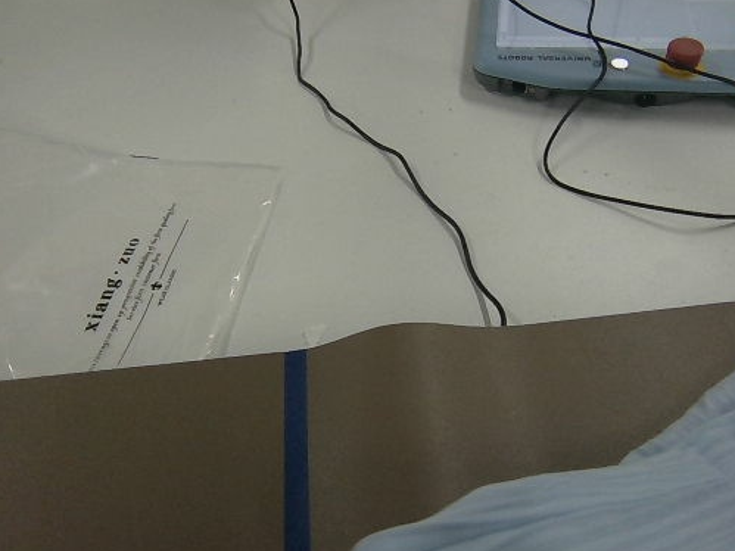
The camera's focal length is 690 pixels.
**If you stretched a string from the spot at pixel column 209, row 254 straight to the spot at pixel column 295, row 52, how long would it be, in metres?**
0.27 metres.

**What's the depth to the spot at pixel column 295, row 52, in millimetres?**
680 millimetres.

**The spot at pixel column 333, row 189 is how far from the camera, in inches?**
22 inches.

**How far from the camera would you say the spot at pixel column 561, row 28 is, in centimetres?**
63 centimetres.

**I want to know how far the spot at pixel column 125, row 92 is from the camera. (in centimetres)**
64 centimetres.

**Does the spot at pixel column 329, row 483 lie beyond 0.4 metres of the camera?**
No.

